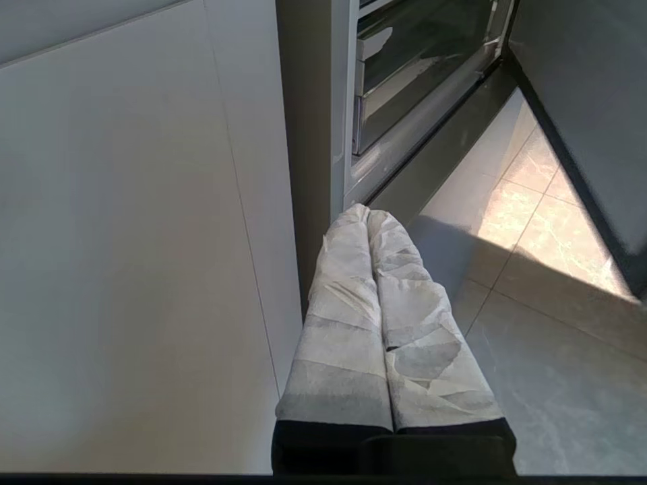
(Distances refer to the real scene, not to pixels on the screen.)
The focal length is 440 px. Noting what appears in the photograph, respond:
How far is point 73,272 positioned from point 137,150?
82 millimetres

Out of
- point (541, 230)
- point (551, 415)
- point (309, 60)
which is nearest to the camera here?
point (309, 60)

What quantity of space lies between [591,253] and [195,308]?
4.759ft

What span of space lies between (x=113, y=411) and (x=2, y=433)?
0.273 ft

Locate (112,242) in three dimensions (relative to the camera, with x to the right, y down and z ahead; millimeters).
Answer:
(-133, 0, 277)

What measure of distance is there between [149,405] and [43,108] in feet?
0.855

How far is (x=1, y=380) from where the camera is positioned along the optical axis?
249mm

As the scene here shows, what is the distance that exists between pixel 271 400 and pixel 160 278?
32.8 cm

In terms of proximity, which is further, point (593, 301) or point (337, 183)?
point (593, 301)

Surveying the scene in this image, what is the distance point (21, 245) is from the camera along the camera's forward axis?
9.00 inches

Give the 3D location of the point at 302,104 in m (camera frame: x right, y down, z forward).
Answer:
(-0.018, -0.123, 0.391)

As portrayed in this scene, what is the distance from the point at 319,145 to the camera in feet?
1.384

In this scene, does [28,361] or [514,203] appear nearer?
[28,361]

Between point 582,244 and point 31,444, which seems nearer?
point 31,444

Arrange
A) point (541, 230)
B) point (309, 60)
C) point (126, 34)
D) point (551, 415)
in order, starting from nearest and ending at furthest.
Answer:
point (126, 34), point (309, 60), point (551, 415), point (541, 230)

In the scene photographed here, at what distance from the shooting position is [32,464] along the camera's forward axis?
0.942 ft

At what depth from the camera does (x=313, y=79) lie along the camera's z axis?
1.233 feet

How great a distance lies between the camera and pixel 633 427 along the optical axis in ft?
3.503

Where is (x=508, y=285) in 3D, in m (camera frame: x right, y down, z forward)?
(0.584, 0.136, 1.369)

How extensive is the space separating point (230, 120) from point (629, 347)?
52.56 inches

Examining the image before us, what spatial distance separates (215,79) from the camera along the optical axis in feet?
0.960

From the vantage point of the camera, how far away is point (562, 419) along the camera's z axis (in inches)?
42.85

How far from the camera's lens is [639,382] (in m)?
1.137
